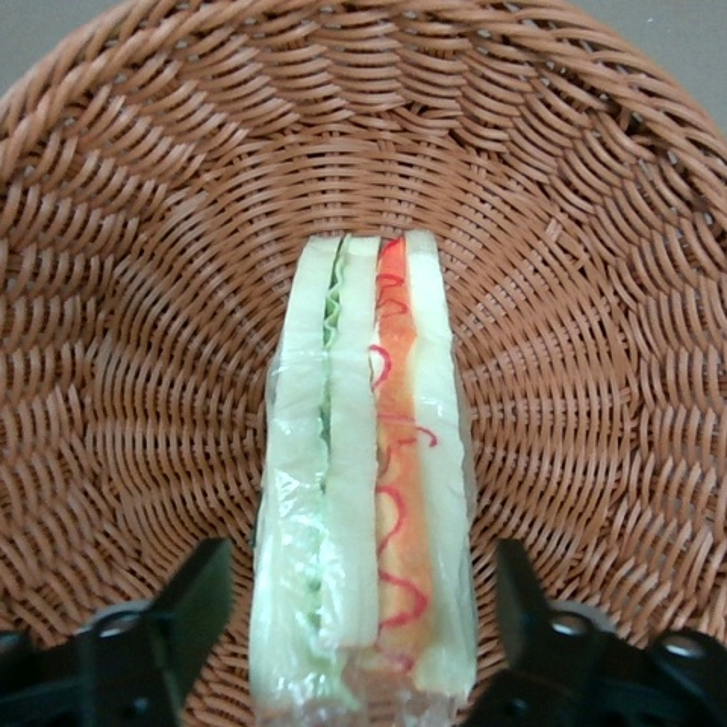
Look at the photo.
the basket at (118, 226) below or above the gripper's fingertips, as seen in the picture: above
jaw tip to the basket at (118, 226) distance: 5.9 in
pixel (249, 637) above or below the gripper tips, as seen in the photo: below
